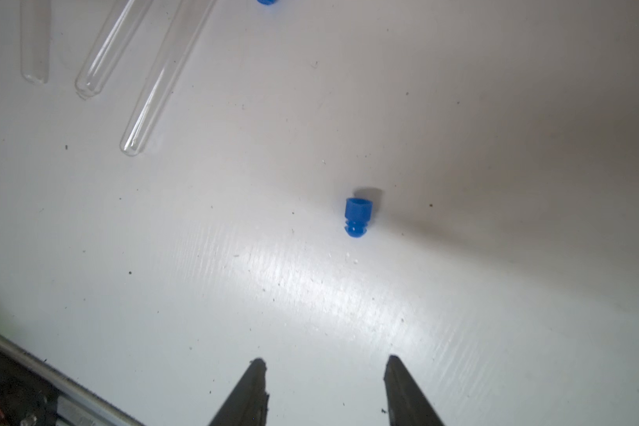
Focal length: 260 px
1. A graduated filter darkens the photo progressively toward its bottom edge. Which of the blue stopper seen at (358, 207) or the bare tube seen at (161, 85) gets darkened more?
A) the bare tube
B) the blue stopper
B
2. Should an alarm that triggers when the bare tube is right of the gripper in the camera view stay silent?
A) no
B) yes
B
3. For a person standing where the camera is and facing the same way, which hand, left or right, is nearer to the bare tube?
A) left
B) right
A
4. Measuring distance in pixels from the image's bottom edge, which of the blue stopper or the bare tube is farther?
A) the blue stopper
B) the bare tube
B
